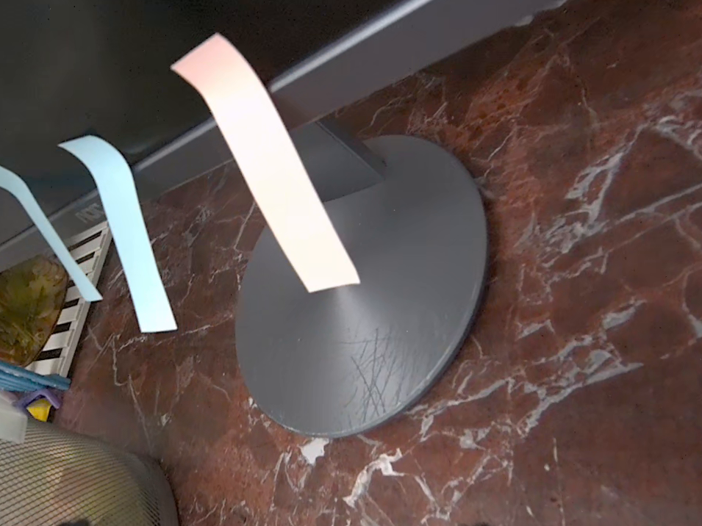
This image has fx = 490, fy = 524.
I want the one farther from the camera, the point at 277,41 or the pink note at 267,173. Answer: The pink note at 267,173.
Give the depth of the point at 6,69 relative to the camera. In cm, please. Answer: Around 13.0 cm.
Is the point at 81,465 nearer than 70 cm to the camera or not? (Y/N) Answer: Y.
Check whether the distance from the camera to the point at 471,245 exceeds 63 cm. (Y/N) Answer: N.
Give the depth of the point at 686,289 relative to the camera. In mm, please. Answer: Around 230 mm.
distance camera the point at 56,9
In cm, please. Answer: Around 11.0 cm.
